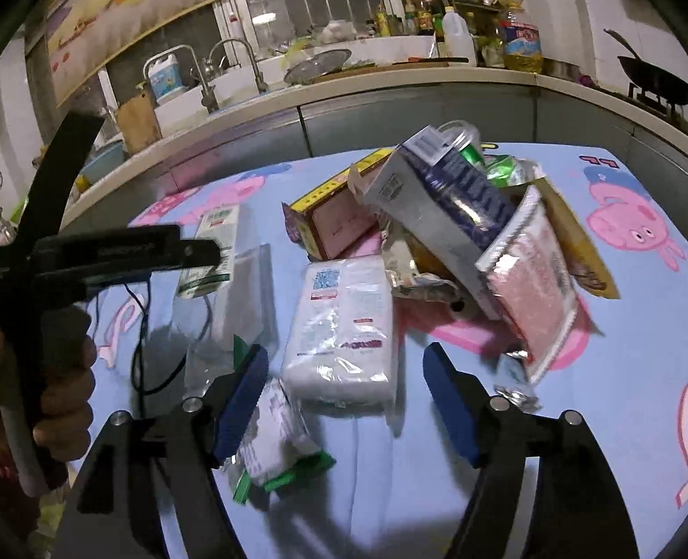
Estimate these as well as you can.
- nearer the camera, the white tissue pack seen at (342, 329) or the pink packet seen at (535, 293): pink packet
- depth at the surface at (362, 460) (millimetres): 126
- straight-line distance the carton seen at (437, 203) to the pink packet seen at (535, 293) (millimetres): 65
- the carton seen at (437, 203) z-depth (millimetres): 123
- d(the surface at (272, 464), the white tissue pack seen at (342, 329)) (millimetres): 90
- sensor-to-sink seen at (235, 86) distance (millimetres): 864
